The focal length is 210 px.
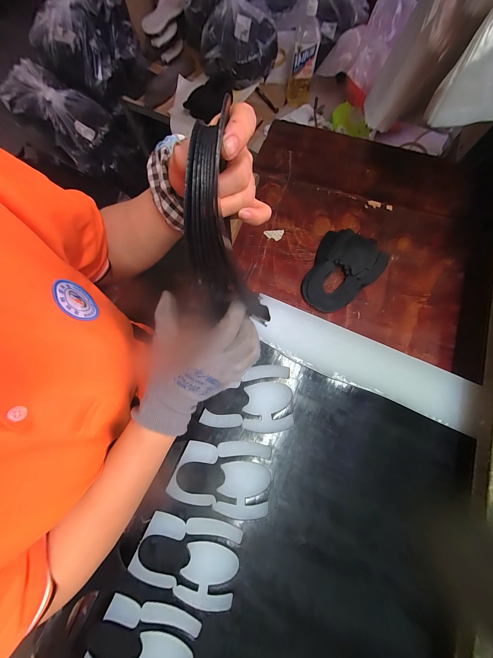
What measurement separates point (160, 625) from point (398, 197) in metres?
0.906

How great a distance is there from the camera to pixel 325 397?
0.373m

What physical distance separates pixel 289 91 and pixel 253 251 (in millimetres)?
847

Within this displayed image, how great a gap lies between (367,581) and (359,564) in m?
0.024

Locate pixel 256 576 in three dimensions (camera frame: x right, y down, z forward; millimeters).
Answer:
(14, 375, 322)

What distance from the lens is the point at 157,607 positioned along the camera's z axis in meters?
0.314

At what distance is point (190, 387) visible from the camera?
0.209m

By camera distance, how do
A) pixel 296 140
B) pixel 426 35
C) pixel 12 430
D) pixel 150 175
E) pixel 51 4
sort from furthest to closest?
1. pixel 51 4
2. pixel 296 140
3. pixel 426 35
4. pixel 150 175
5. pixel 12 430

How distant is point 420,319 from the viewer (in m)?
0.436

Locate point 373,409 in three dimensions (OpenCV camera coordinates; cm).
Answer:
(21.7, 13.8, 36.4)

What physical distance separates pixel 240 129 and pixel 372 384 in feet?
1.291

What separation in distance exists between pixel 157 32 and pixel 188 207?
4.444 ft

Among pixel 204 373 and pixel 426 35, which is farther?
pixel 426 35

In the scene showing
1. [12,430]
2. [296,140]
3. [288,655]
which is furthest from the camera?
[296,140]

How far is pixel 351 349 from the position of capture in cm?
38.8

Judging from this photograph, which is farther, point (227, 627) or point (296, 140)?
point (296, 140)

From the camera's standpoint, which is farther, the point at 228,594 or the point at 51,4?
the point at 51,4

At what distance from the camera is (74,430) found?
19.4cm

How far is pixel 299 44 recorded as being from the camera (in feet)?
2.290

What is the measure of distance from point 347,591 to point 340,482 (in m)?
0.147

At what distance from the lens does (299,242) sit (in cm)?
48.8

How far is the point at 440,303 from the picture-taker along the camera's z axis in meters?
0.442

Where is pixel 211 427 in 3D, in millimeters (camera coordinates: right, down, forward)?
(-61, 171, 367)
